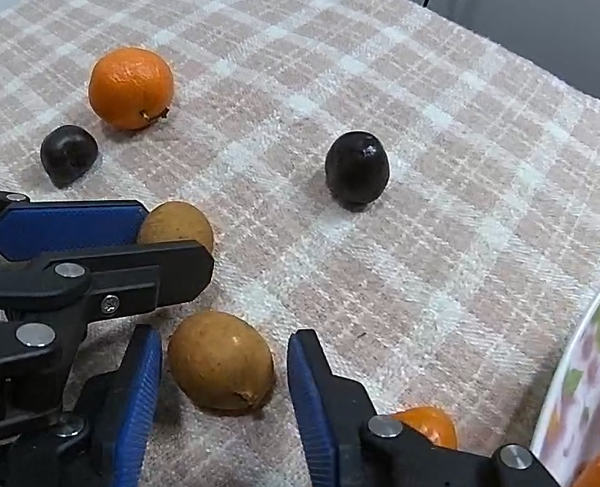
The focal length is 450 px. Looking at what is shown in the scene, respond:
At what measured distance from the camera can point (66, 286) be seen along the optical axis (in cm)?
8.5

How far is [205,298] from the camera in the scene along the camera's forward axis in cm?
14.6

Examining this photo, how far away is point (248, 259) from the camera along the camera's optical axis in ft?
0.501

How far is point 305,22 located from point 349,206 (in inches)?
4.81

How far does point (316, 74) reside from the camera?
201 mm

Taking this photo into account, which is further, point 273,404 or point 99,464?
point 273,404

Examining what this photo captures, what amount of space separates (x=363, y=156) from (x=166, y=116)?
0.306 feet

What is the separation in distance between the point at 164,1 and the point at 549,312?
0.873 ft

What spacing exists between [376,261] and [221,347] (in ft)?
0.215

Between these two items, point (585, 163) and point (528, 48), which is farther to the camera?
point (528, 48)

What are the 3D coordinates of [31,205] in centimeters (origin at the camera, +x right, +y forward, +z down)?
(-8.2, 12.0, -1.1)

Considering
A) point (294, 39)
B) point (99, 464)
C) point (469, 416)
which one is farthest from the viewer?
point (294, 39)

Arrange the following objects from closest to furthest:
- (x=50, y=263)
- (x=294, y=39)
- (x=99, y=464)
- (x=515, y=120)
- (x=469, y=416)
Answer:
(x=99, y=464), (x=50, y=263), (x=469, y=416), (x=515, y=120), (x=294, y=39)

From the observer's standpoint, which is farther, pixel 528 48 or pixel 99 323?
pixel 528 48

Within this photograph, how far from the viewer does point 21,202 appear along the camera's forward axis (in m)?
0.121

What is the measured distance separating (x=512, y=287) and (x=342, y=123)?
0.096m

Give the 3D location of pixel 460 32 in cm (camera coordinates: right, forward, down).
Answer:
(9.5, 22.4, -11.6)

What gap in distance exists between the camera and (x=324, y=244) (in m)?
0.156

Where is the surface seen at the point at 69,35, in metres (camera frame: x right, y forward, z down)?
(-0.139, 0.230, -0.130)

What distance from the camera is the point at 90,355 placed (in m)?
0.131

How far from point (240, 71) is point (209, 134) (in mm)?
43

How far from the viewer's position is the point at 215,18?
229 millimetres

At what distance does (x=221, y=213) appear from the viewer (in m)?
0.162
